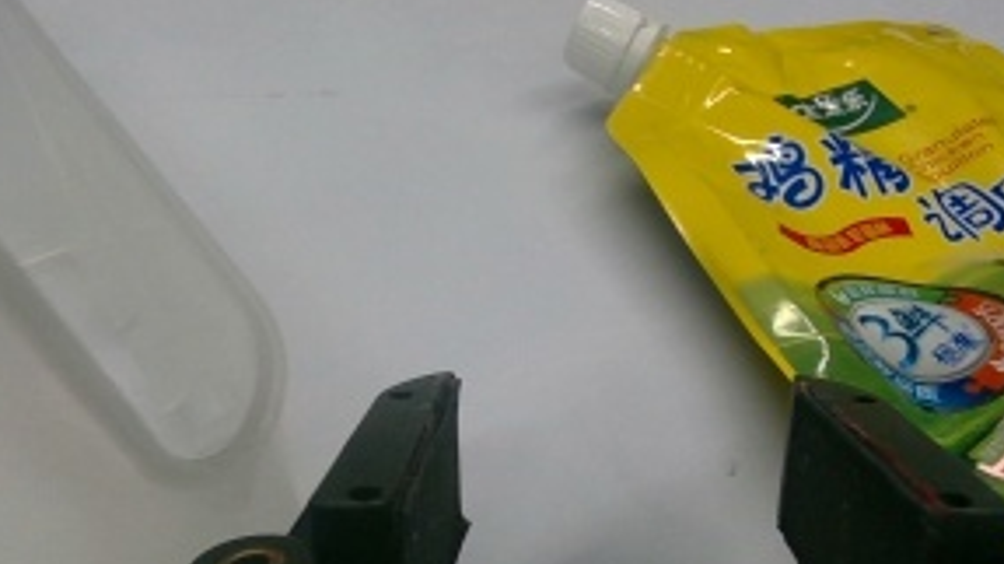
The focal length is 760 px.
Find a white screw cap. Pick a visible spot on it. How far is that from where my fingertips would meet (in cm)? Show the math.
Where the fingertips would meet: pixel (614, 443), depth ≈ 11.4 cm
White screw cap: pixel (613, 43), depth ≈ 19.1 cm
Ahead = object depth - fingertip depth = 19.1 - 11.4 = 7.7 cm
Right of the fingertips ≈ 0.7 cm
Down from the fingertips ≈ -9.5 cm
Total distance = sqrt(ahead^2 + right^2 + down^2) = sqrt(7.7^2 + 0.7^2 + (-9.5)^2) = 12.2 cm
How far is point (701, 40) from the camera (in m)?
0.202
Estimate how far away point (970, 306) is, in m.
0.151
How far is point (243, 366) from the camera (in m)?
0.147
